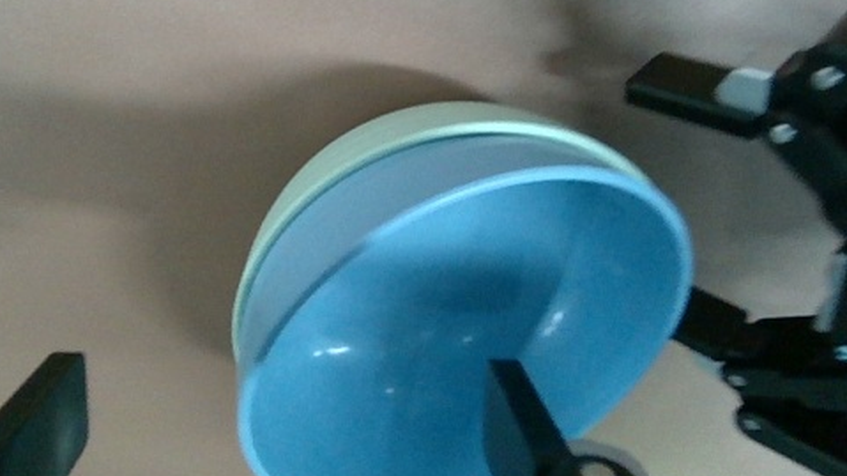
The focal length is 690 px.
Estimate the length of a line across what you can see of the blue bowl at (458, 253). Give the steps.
Real span ≈ 12.1 cm
Opposite edges: (238, 430), (660, 194)
Span in the image = √((660 - 238)² + (430 - 194)²) = 484 px
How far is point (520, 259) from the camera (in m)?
0.236
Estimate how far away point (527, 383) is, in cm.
13.6
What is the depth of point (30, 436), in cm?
12.3
